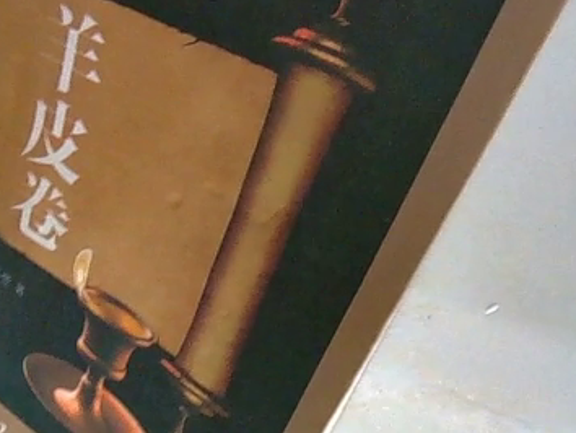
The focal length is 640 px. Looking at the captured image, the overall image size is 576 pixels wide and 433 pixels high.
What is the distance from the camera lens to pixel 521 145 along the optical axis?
10.6cm

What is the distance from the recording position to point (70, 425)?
0.504ft

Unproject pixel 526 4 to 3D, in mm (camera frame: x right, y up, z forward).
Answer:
(32, 29, 95)

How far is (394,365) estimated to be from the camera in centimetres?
12.3

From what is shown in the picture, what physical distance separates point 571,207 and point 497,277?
16 millimetres

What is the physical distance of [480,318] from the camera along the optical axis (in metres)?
0.115

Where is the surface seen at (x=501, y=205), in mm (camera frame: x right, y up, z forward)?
(34, 2, 109)

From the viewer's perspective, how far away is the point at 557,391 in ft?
0.372

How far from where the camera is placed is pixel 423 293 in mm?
118

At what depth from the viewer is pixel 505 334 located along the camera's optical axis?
11.4cm

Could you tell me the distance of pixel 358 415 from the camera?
0.129 metres

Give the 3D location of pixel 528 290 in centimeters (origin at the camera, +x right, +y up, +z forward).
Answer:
(3.9, -1.2, 11.1)

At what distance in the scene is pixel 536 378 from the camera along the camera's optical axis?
0.374 ft
